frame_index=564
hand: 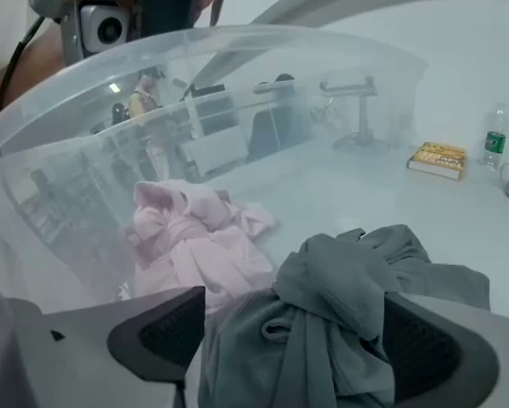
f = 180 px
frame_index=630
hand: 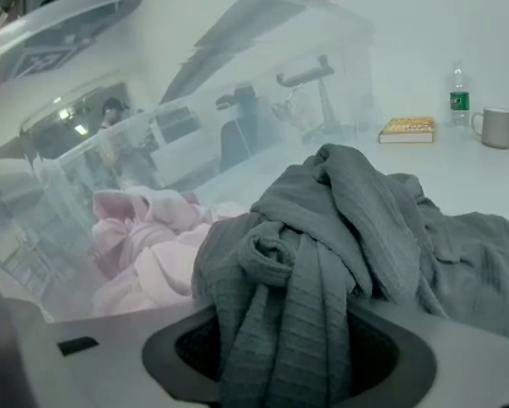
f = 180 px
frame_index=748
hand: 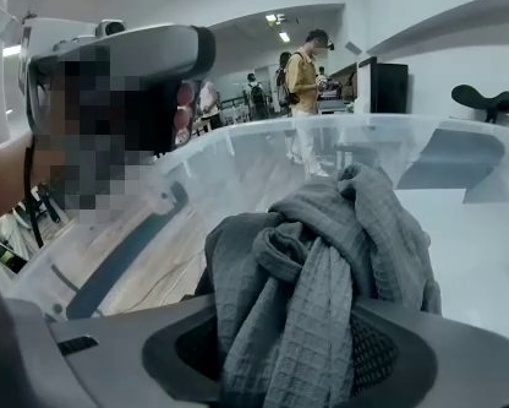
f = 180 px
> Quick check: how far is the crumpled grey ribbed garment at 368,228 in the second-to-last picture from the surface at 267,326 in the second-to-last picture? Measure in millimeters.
Approximately 71 mm.
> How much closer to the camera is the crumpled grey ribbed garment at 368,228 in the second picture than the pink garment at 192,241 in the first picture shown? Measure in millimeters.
198 mm.
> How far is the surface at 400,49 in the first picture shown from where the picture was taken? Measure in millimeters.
Approximately 434 mm.
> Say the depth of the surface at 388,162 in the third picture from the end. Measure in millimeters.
Approximately 504 mm.
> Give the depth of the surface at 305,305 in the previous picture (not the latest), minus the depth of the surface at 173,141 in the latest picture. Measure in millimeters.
-75 mm.
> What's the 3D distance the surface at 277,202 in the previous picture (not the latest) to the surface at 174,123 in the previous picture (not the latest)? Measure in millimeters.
Approximately 487 mm.
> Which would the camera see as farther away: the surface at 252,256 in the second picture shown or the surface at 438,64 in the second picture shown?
The surface at 438,64 in the second picture shown.
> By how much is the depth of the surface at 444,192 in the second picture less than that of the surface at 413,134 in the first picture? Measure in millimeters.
346 mm.
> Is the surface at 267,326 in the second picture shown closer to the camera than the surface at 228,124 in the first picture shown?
Yep.
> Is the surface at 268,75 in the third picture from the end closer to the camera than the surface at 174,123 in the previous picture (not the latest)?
Nope.
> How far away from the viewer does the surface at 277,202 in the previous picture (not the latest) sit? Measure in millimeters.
Approximately 105 mm.
